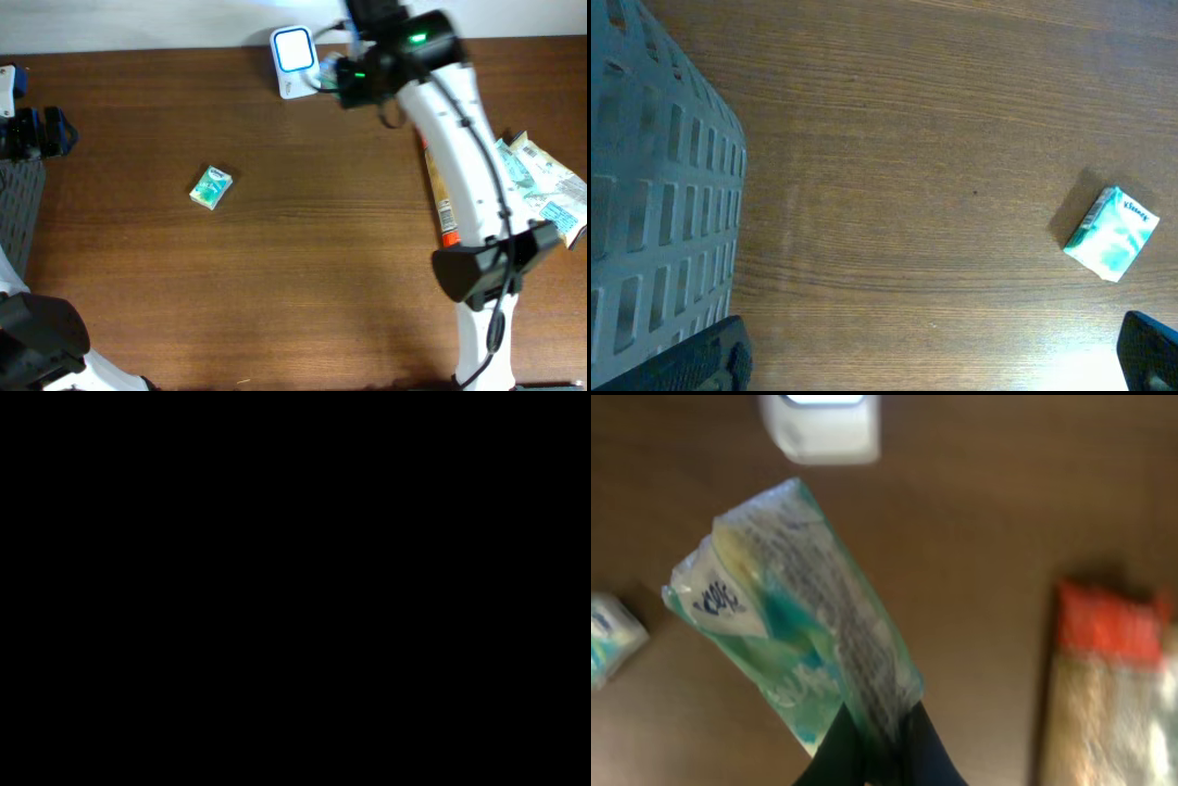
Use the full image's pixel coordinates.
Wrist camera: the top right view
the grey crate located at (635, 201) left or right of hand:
Left
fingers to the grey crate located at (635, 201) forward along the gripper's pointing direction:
53 millimeters
